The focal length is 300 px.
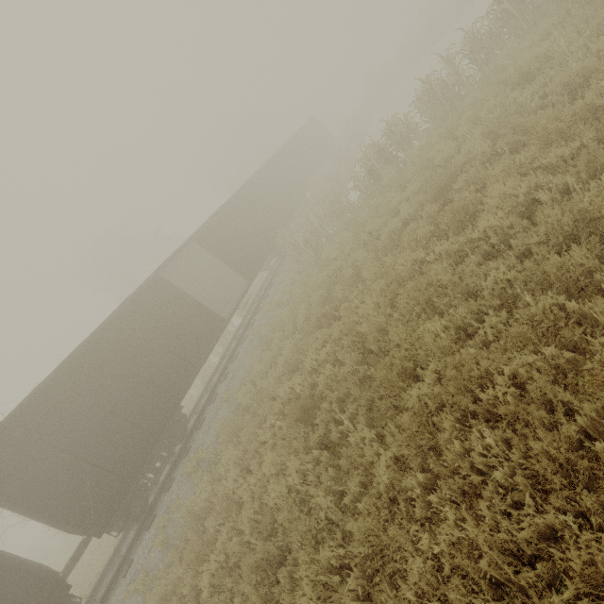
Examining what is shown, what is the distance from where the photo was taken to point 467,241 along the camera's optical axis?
556 centimetres

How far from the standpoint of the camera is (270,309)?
14398mm

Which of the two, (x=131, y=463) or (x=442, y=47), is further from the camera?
(x=442, y=47)

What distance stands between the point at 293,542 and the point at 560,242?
5436mm

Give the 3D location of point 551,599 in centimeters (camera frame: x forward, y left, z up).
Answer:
(203, -168, -200)

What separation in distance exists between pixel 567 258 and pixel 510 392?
1852 mm

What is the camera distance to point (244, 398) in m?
9.27

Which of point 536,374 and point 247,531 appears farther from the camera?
point 247,531

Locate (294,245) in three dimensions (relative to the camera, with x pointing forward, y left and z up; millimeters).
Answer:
(14508, 340, 2698)

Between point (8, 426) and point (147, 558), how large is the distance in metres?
4.96

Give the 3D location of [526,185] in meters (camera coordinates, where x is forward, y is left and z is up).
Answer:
(5.05, -3.75, 1.95)

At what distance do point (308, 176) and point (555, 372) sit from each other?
83.0 ft

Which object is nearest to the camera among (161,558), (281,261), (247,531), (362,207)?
(247,531)

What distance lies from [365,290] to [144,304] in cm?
848

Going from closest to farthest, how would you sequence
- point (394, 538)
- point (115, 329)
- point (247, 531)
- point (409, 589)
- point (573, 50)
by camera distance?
point (409, 589)
point (394, 538)
point (247, 531)
point (573, 50)
point (115, 329)

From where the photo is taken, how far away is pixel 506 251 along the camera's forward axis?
16.2 ft

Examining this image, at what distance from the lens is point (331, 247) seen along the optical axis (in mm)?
12430

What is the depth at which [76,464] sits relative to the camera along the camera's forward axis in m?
8.17

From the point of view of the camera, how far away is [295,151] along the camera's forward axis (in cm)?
2636

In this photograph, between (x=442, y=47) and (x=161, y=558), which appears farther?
(x=442, y=47)

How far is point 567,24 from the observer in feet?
25.1

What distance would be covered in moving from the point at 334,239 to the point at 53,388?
11148 mm
